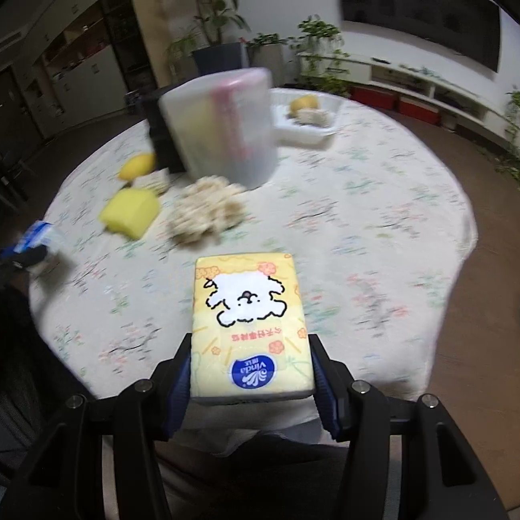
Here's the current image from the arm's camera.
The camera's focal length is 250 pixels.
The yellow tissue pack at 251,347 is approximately 49 mm in width.
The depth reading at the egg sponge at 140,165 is 278 mm.
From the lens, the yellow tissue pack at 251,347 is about 96 mm away.
